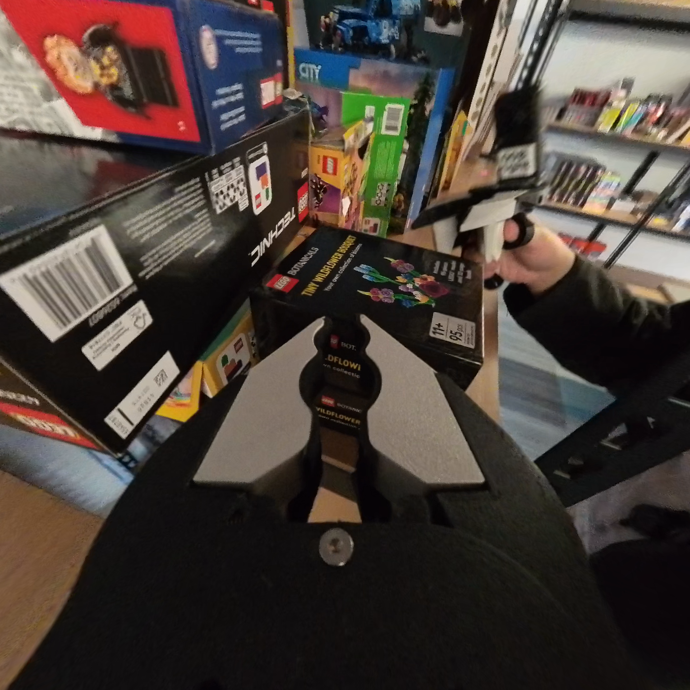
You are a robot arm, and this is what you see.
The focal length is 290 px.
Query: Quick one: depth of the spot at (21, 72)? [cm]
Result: Maybe 10.6 centimeters.
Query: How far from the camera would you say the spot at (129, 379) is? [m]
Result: Depth: 0.118 meters.
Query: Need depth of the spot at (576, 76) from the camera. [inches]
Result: About 93.1 inches from the camera.
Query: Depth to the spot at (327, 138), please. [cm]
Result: The camera is 28.2 centimeters from the spot at (327, 138).
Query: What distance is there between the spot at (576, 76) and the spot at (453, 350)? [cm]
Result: The distance is about 362.3 centimeters.
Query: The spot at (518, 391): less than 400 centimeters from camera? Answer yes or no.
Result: yes
